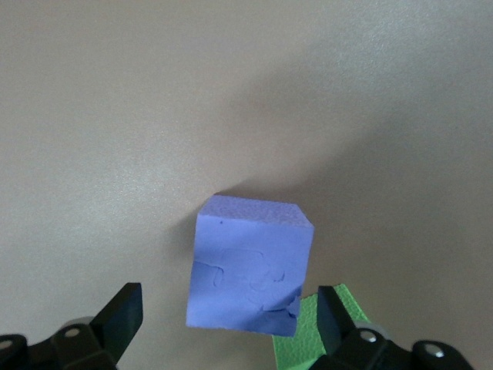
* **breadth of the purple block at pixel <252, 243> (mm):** 58
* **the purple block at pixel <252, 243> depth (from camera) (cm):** 15.2
